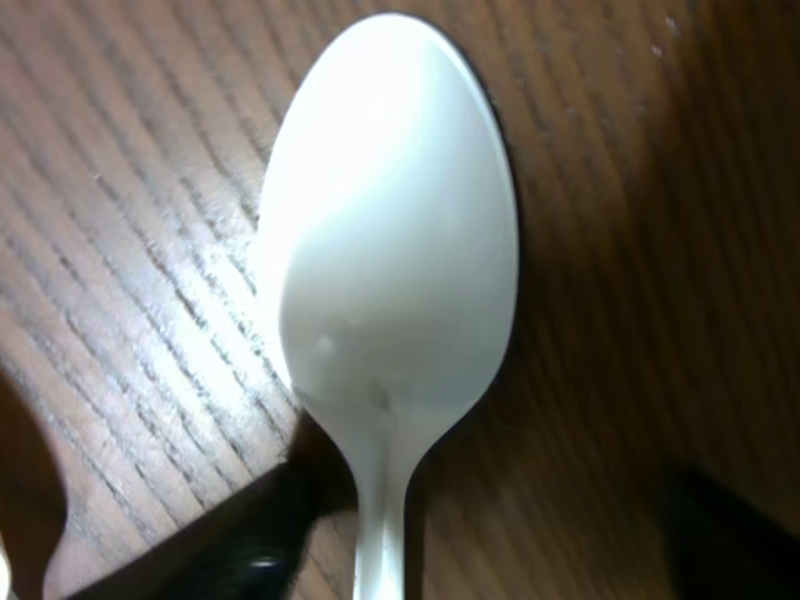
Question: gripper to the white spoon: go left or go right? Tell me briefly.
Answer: For the white spoon, it's left.

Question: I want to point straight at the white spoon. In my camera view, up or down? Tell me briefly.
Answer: Up from the camera's view.

